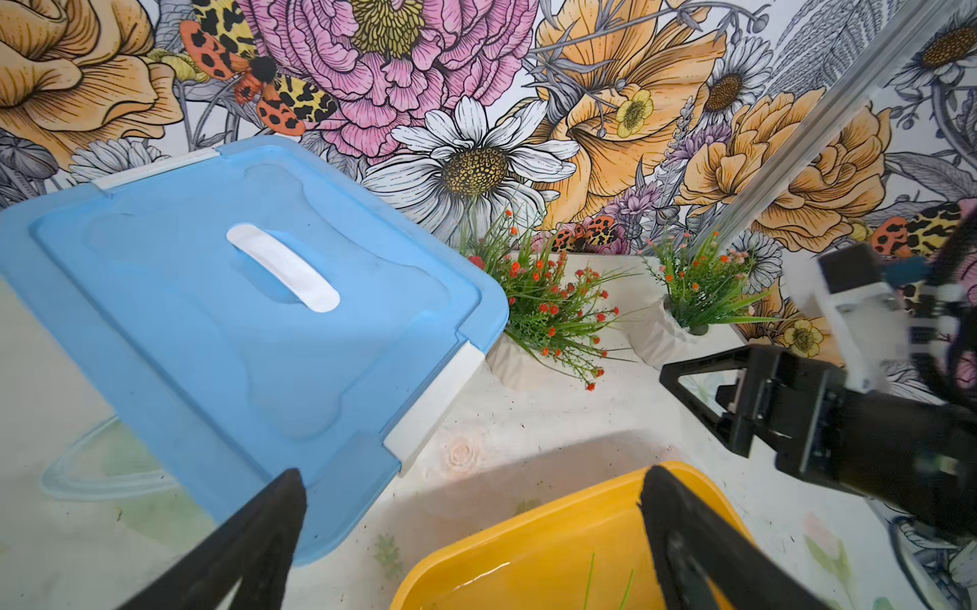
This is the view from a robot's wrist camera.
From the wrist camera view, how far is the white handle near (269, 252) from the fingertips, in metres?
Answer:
0.257
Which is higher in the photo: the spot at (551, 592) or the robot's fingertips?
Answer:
the robot's fingertips
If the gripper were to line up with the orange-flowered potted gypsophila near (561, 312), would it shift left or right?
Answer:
right
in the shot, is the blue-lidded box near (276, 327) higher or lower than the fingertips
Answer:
higher
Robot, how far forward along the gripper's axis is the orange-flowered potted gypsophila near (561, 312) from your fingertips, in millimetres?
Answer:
259
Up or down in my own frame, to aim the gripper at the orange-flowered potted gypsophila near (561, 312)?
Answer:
down
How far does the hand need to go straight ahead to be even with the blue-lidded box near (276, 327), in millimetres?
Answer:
143
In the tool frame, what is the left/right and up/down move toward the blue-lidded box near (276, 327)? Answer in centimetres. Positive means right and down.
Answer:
[-14.1, 3.9]
